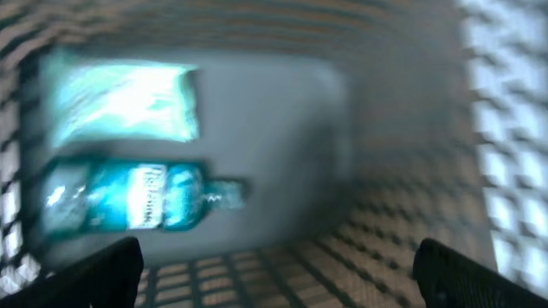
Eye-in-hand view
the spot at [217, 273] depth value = 28.0 cm
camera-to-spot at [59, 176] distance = 27.0 cm
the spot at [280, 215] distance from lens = 34.5 cm
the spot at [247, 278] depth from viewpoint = 27.5 cm
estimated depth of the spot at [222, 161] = 32.2 cm
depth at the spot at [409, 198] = 30.1 cm
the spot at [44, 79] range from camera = 26.5 cm
